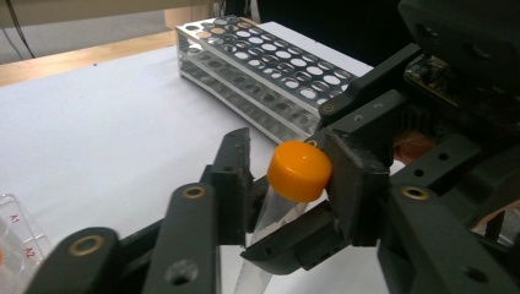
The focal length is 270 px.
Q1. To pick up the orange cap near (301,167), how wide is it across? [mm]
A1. 19 mm

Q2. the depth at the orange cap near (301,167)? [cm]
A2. 8.3 cm

